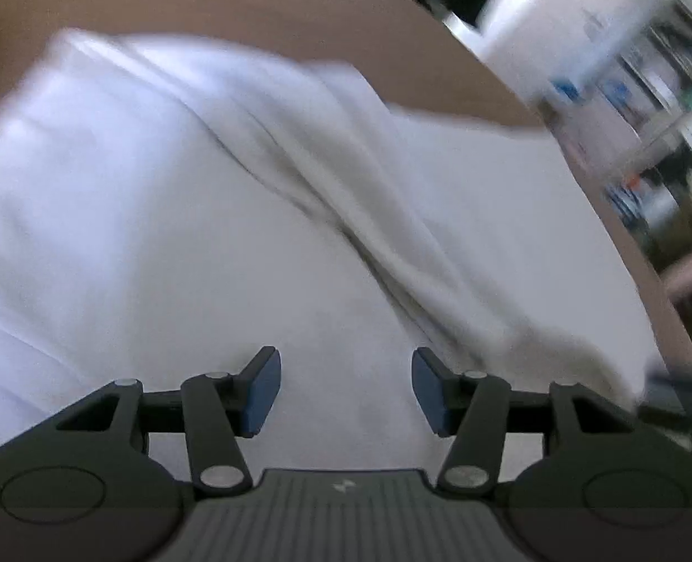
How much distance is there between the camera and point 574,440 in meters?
0.068

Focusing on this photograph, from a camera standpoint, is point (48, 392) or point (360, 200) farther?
point (360, 200)

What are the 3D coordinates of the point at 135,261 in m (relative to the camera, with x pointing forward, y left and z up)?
(0.156, 0.086, 0.008)

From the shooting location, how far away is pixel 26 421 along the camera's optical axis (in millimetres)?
104

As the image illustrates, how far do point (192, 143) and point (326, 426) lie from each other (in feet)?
0.515

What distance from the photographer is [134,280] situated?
0.152 metres

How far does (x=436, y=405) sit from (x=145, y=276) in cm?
12.0

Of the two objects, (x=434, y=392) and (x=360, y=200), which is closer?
(x=434, y=392)

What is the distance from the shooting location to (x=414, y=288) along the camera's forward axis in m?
0.220

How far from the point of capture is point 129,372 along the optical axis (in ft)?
0.441

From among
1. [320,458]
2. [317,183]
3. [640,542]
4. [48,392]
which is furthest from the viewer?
[317,183]

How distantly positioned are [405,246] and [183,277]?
0.119 metres

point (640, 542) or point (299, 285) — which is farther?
point (299, 285)

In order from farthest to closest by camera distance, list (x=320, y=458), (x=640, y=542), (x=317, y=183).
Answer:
(x=317, y=183) > (x=320, y=458) > (x=640, y=542)

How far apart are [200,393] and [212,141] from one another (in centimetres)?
16.1

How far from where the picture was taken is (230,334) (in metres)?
0.164

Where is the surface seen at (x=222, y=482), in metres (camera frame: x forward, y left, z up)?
(0.061, 0.020, -0.033)

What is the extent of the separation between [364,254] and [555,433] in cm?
15.9

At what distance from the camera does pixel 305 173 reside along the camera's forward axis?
0.220m

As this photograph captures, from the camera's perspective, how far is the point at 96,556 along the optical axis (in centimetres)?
3.9

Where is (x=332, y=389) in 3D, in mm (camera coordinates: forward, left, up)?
(174, 6, -46)

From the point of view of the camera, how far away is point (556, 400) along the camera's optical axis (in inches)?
3.48

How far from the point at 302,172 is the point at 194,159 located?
5.8cm
